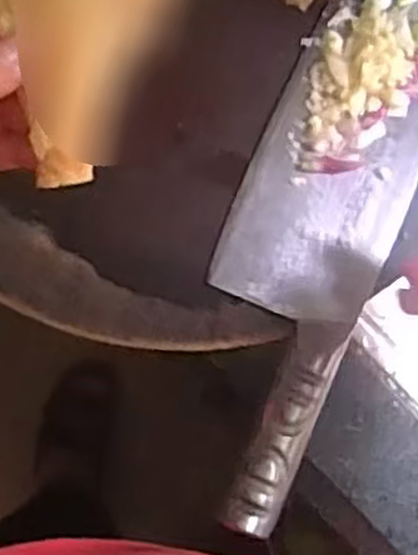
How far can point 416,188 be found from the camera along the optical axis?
434 mm

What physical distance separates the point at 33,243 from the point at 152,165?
2.78 inches

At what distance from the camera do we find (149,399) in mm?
1155

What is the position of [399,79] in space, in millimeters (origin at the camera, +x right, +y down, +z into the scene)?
(98, -102, 427)

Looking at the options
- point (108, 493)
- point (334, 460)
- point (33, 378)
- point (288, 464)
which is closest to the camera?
point (288, 464)

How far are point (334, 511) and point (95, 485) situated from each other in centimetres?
74.1

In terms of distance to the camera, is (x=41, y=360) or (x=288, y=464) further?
(x=41, y=360)

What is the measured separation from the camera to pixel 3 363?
4.423ft

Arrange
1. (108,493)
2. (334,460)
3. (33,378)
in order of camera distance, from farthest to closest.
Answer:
(33,378)
(108,493)
(334,460)

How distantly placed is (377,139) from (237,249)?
0.094m

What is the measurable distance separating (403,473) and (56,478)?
2.617 feet

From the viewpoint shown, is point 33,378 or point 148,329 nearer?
point 148,329

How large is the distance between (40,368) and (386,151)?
3.328 feet

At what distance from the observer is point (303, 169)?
42.9 centimetres

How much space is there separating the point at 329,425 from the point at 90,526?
768mm

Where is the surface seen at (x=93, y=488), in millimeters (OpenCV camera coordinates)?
(-158, 289, 1161)

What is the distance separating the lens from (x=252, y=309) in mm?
423

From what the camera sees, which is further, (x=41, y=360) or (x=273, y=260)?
(x=41, y=360)

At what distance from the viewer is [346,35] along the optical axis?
43.4 cm

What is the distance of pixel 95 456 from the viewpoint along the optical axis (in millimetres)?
1169

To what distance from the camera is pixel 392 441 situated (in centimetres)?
46.3

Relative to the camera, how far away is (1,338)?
135.4 centimetres

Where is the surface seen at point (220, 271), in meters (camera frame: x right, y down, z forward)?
(0.006, -0.003, 0.424)
